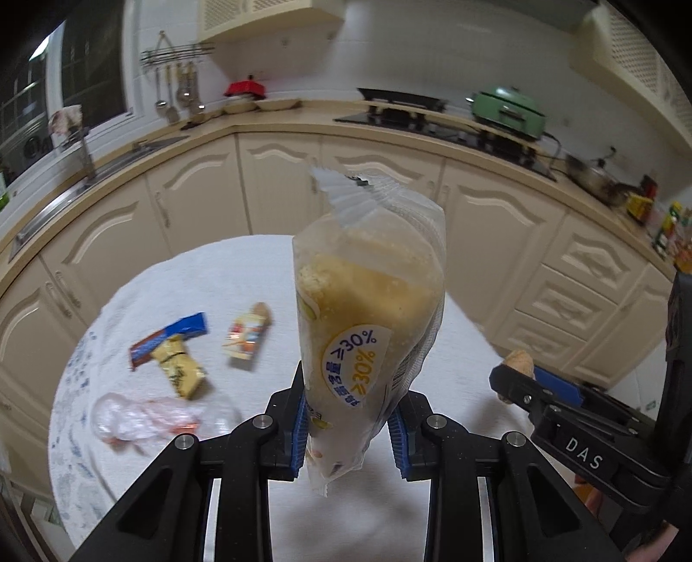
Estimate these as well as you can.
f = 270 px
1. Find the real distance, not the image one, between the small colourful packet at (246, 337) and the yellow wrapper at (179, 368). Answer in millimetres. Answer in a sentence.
distance from the small colourful packet at (246, 337) to the yellow wrapper at (179, 368) is roughly 82 millimeters
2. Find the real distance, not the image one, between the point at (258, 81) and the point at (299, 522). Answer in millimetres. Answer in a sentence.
distance from the point at (258, 81) to the point at (299, 522) is roughly 1881 millimeters
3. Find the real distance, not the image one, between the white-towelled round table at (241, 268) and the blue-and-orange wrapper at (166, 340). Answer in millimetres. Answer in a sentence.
distance from the white-towelled round table at (241, 268) to the blue-and-orange wrapper at (166, 340) is roughly 150 millimeters
